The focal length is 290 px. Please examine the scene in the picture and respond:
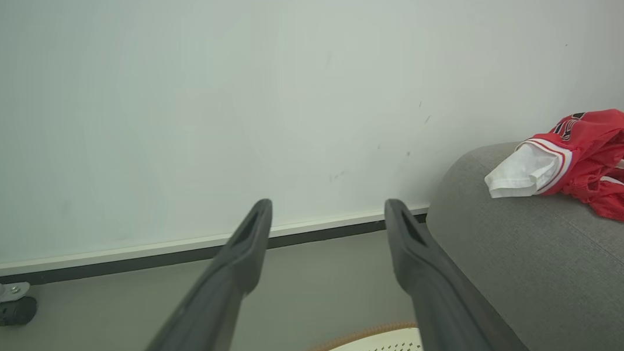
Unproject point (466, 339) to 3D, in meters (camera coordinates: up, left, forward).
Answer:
(-0.038, -0.036, 0.059)

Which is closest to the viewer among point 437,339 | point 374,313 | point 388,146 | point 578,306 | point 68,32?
point 437,339

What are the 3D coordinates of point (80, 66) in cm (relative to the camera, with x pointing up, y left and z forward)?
(17.5, 36.9, 46.3)

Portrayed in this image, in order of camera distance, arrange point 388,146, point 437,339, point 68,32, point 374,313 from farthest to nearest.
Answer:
1. point 388,146
2. point 374,313
3. point 68,32
4. point 437,339

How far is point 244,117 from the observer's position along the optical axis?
0.573 metres

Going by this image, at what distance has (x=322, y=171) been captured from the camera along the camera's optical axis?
0.682 meters

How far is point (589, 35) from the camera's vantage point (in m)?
0.691

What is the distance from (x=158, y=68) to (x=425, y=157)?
631 mm

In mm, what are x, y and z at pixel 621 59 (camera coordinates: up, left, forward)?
(352, -919, 761)

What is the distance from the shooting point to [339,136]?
64.9 centimetres

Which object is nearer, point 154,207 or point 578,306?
point 578,306

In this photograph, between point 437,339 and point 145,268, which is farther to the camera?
point 145,268

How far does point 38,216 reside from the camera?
0.548 meters

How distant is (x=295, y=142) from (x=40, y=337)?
0.632 meters

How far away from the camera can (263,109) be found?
0.575m

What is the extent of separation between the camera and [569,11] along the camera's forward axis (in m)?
0.641

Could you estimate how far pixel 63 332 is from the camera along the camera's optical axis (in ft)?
1.703

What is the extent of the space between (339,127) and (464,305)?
591 mm

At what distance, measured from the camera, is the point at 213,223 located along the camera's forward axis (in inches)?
26.24

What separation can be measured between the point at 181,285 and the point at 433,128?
71.5 cm

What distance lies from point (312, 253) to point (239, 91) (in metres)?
0.438

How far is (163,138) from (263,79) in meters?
0.219

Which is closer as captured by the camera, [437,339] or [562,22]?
[437,339]
